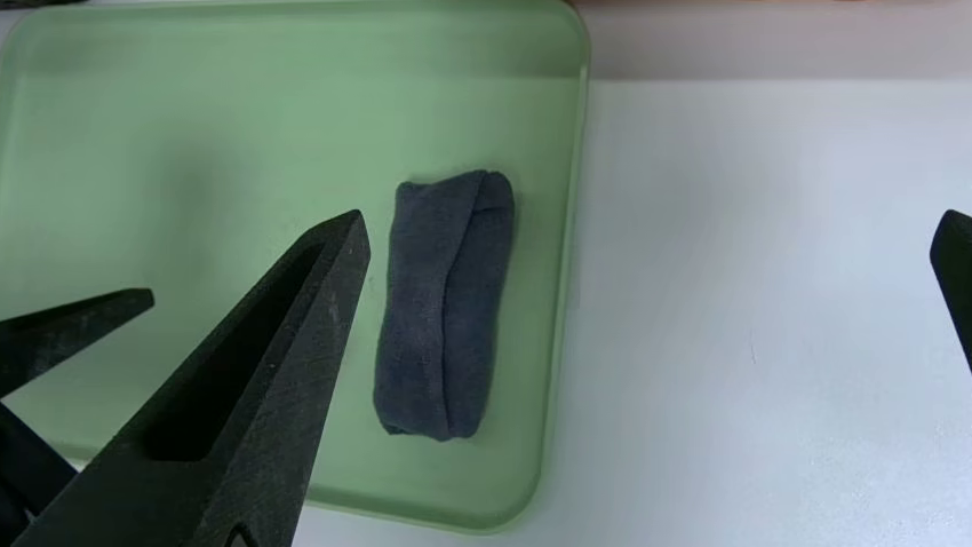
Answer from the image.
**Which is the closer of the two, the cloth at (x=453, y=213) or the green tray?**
cloth

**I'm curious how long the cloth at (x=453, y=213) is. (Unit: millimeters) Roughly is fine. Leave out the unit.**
118

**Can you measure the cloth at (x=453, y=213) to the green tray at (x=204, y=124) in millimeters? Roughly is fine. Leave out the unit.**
199

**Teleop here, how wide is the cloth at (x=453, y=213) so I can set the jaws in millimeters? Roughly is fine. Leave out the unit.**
51

